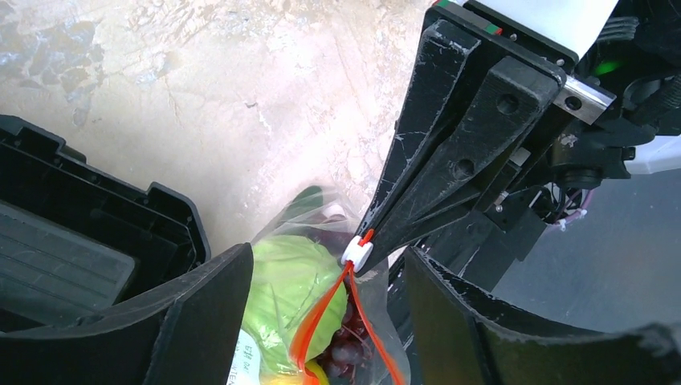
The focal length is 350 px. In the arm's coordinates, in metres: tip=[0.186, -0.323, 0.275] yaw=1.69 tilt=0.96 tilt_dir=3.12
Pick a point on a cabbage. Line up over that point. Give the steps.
Cabbage: at (296, 270)
Where the gripper would land: (304, 243)
Error right in the image ≈ -0.006 m
Error up in the image ≈ -0.017 m
Image right, in the arm's axes = (cos(yaw), sin(yaw)) = (cos(1.69), sin(1.69)) = (-0.119, 0.993)
Image up, in the arm's axes = (-sin(yaw), cos(yaw)) = (-0.993, -0.119)
Move = error right * image right + error up * image up = -0.006 * (-0.119, 0.993) + (-0.017) * (-0.993, -0.119) = (0.018, -0.004) m
Target = tip + move = (0.186, -0.323) + (0.018, -0.004) = (0.204, -0.327) m
Distance to move = sqrt(0.018^2 + (-0.004)^2) = 0.018 m
Lined up to begin with (within 0.02 m)? 0.018 < 0.02, so yes
